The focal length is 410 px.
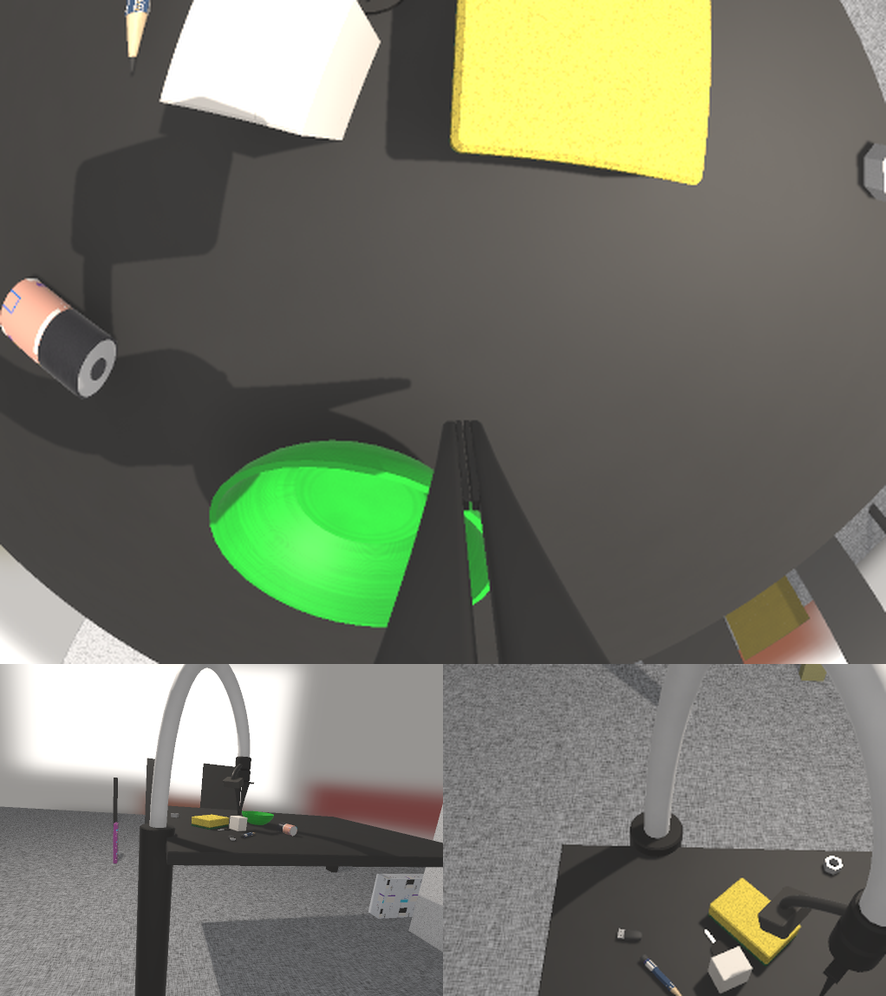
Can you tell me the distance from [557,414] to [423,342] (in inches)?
2.58

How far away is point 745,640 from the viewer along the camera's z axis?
51.38 inches

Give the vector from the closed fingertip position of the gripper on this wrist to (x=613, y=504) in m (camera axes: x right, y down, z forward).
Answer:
(0.085, 0.062, 0.065)

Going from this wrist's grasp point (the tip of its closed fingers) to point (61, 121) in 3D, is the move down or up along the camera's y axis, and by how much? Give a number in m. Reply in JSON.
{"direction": "up", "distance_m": 0.123}

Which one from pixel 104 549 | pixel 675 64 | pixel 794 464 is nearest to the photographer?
pixel 675 64

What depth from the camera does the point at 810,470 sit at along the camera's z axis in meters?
0.20

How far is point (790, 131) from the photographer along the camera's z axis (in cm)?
11.2

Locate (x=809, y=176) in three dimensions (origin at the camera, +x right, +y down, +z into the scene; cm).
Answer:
(16.1, -6.8, 11.9)

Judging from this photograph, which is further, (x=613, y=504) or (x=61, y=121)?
(x=613, y=504)

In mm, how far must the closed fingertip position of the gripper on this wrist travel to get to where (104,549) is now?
363

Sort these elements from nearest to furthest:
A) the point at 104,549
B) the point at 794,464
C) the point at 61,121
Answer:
the point at 61,121
the point at 794,464
the point at 104,549

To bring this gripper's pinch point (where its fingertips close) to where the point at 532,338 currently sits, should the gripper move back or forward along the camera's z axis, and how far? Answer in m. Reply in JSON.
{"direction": "forward", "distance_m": 0.024}

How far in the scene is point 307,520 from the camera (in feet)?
0.61

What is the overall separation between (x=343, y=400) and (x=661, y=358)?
134 millimetres

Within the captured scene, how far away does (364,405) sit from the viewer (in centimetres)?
16.3

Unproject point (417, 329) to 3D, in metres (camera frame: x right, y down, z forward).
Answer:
(-0.009, -0.001, 0.149)

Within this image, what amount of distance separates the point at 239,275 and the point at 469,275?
0.282ft

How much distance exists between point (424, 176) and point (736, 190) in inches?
4.76

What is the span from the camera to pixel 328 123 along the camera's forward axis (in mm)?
98

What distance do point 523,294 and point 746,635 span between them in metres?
2.58

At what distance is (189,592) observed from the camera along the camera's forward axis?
249mm

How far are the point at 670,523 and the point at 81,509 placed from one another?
427 mm

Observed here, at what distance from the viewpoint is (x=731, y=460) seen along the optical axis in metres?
0.18

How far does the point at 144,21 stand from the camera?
9.2cm

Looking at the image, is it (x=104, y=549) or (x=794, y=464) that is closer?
(x=794, y=464)

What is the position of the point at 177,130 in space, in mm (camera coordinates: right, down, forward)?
(-98, -74, 116)
